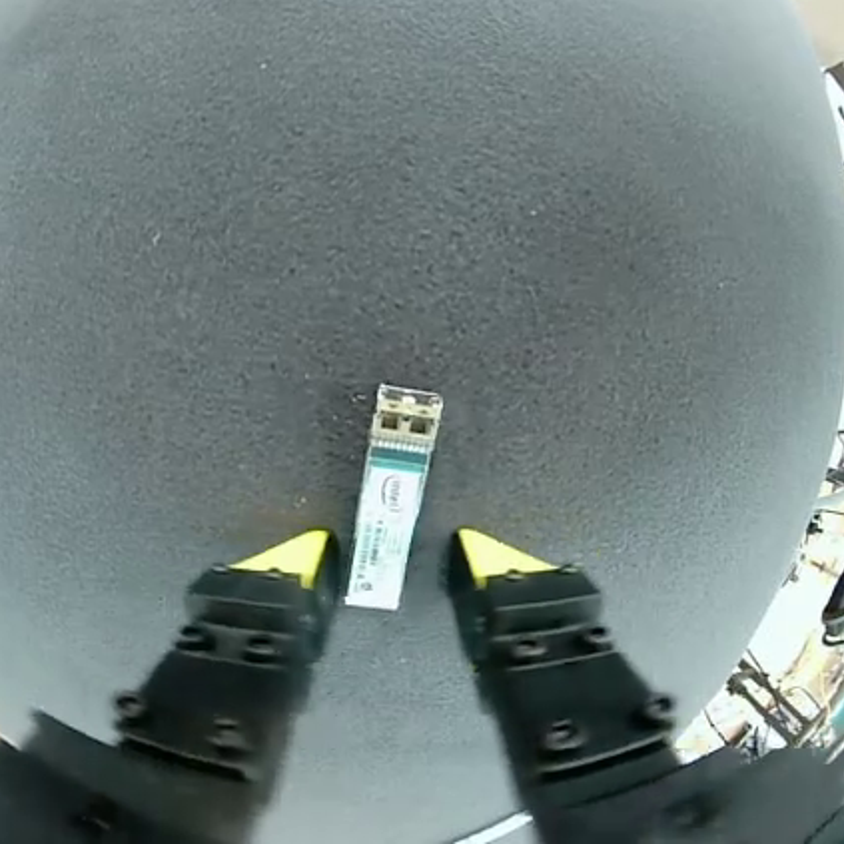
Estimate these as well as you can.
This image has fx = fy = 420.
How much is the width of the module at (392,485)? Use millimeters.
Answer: About 14 mm across.
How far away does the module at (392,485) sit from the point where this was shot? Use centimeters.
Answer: The depth is 8.8 cm.
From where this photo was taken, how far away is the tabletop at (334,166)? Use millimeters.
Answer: Close to 91 mm.
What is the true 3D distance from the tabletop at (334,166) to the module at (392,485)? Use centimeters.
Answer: My estimate is 7.5 cm.
